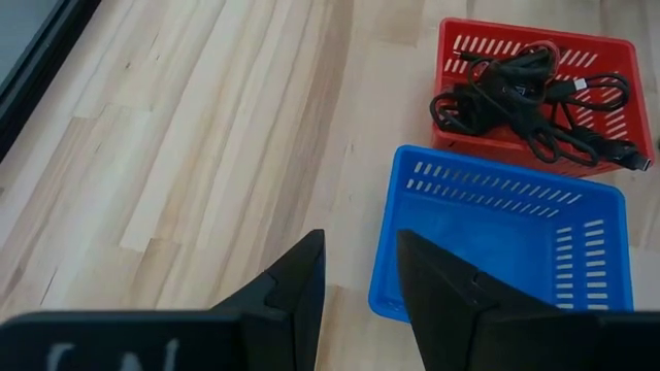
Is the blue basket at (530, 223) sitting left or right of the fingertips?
To bring the tool in line with the blue basket at (530, 223), nudge it right.
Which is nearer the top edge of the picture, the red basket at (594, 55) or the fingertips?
The red basket at (594, 55) is closer to the top edge than the fingertips.
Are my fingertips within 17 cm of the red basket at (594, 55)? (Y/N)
N
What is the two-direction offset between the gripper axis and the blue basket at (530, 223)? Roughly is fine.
The in-plane displacement from the gripper axis to the blue basket at (530, 223) amounts to 15 cm to the right and 6 cm down.
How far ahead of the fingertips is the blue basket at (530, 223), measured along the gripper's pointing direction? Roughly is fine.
In the gripper's forward direction, the gap from the tips to the blue basket at (530, 223) measures 15 cm.
